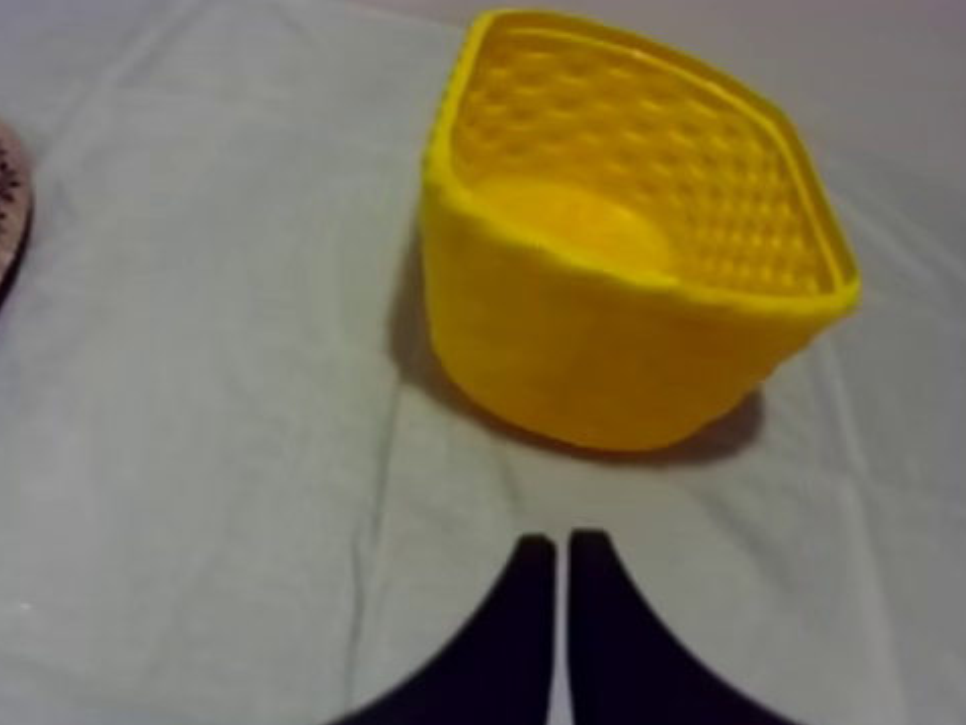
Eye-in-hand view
(1) the basket how wide
A. 0.15 m B. 0.31 m
Solution: A
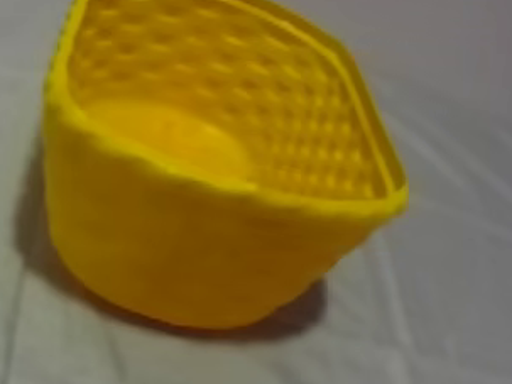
(2) the yellow basket how wide
A. 0.57 m B. 0.29 m C. 0.15 m
Solution: C
